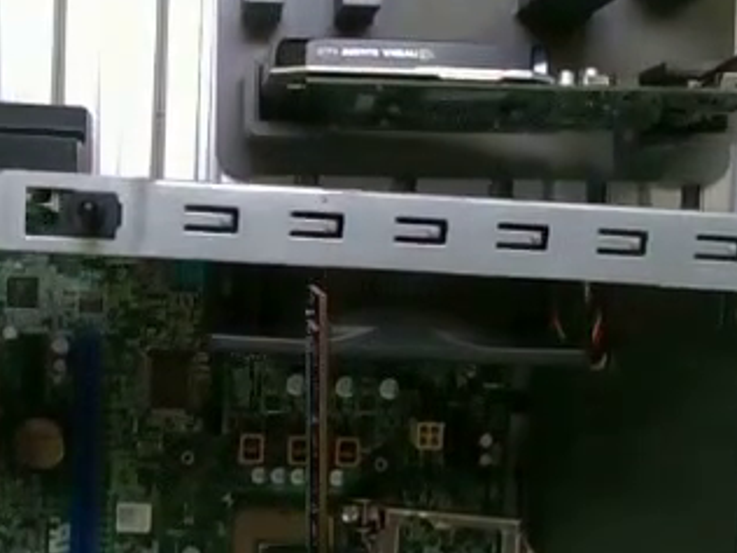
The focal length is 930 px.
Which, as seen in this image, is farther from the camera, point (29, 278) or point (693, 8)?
point (693, 8)

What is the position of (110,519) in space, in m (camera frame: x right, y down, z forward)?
(-0.099, 0.093, 0.341)

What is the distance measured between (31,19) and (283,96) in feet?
0.365

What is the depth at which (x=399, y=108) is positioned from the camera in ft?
1.045

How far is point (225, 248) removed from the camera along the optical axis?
19.1 centimetres

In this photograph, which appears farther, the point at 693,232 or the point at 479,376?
the point at 479,376

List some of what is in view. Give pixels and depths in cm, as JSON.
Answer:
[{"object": "motherboard", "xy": [159, 456], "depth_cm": 34.4}]

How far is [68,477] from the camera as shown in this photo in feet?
1.106

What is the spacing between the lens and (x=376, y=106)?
1.032 feet

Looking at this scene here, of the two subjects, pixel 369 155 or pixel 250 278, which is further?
pixel 369 155

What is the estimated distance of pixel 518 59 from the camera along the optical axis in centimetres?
30.0

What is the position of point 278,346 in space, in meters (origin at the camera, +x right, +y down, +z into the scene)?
(-0.021, 0.016, 0.211)

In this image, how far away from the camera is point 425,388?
1.190 ft

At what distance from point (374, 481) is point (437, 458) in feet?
0.087

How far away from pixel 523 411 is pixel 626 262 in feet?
0.576

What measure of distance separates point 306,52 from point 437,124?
0.219 ft

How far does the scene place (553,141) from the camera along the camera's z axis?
14.91 inches

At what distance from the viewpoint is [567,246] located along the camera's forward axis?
20.5 centimetres
